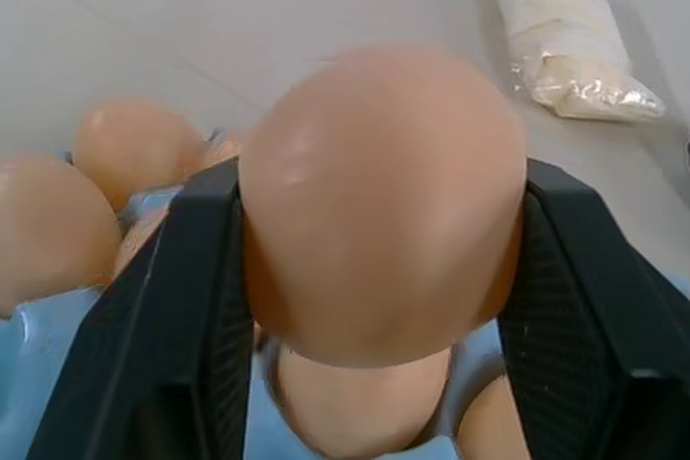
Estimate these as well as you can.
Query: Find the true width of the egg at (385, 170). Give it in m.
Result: 0.033 m
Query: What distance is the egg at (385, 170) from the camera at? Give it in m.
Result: 0.073 m
